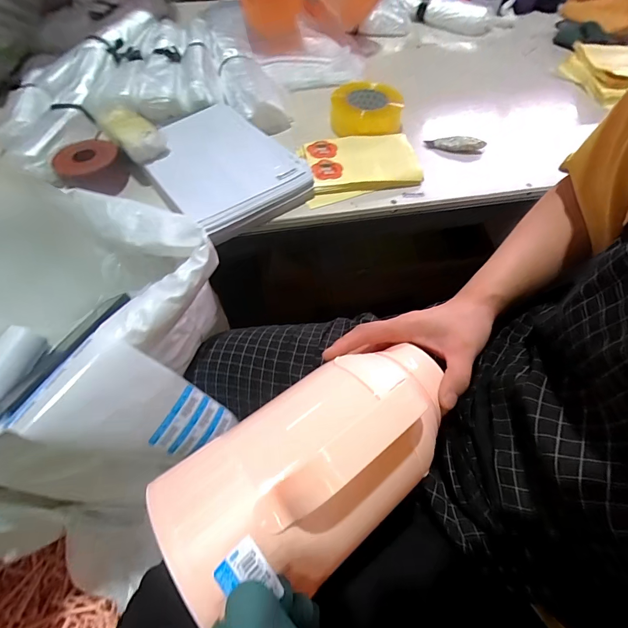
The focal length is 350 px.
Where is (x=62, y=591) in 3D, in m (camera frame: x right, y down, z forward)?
(-0.527, 0.581, 0.732)

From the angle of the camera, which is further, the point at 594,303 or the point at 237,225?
the point at 237,225

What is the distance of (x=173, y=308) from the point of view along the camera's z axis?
39.8cm

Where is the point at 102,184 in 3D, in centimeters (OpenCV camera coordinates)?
(-39.9, -24.5, 66.1)

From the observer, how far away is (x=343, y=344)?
1.068 feet

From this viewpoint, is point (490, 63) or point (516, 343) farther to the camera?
point (490, 63)

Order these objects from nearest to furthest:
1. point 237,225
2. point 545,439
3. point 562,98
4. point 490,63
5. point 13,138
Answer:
point 545,439 < point 237,225 < point 13,138 < point 562,98 < point 490,63

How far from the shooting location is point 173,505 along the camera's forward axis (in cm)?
22.0

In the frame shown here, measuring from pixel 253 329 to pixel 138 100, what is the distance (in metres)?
0.548

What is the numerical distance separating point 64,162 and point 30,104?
0.229 metres

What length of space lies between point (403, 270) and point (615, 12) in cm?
84.6

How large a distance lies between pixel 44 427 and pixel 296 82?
0.816m

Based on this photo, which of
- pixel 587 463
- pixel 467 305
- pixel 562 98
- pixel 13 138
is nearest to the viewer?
pixel 587 463

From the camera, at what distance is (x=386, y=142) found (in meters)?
0.653

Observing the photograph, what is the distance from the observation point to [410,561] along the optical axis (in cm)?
32.3

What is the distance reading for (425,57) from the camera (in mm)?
933

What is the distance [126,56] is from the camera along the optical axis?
78.5 cm

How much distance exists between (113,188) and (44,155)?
111 millimetres

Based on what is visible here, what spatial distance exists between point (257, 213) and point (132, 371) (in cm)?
29.5

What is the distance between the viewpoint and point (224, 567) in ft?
0.600

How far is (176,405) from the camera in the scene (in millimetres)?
388

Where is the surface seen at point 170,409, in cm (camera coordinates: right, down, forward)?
(-15.7, 10.5, 38.2)

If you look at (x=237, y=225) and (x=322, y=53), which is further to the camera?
(x=322, y=53)
